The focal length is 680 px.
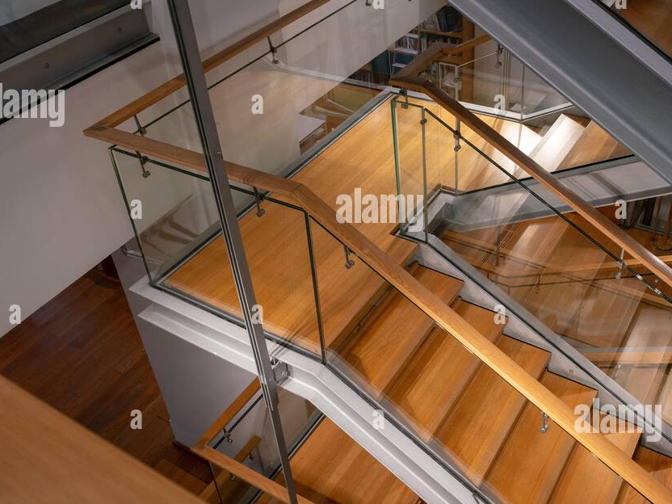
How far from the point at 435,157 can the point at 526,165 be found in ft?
1.27

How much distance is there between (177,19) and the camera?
1066mm

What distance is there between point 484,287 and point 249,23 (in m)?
2.00

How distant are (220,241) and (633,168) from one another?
199cm

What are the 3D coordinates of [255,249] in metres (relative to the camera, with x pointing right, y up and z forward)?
(-0.33, 0.01, 2.88)

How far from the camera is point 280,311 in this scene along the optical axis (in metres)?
3.03

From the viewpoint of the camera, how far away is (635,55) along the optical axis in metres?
1.18

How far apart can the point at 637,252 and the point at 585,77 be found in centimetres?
172

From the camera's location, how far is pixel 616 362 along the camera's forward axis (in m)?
2.87

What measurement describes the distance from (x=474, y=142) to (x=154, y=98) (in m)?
1.42

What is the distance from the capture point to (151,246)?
3333 mm

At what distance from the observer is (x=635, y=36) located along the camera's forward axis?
1197mm

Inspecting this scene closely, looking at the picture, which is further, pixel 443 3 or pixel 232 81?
pixel 443 3

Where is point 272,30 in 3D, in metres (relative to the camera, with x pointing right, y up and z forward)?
(-0.33, 1.17, 3.61)

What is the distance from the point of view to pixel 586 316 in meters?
2.84

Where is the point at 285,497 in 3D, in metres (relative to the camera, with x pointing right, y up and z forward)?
(-0.24, -1.20, 3.39)

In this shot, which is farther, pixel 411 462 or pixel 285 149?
pixel 285 149

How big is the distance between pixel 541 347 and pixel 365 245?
1.18 meters

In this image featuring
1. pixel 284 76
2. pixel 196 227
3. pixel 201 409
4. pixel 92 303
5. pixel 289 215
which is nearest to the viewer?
pixel 289 215

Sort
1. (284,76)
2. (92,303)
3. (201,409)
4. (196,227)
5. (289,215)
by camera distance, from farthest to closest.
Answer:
1. (92,303)
2. (201,409)
3. (284,76)
4. (196,227)
5. (289,215)

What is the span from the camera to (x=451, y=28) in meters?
6.02

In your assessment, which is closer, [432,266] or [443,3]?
[432,266]

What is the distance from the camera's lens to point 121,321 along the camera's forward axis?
6.66 m
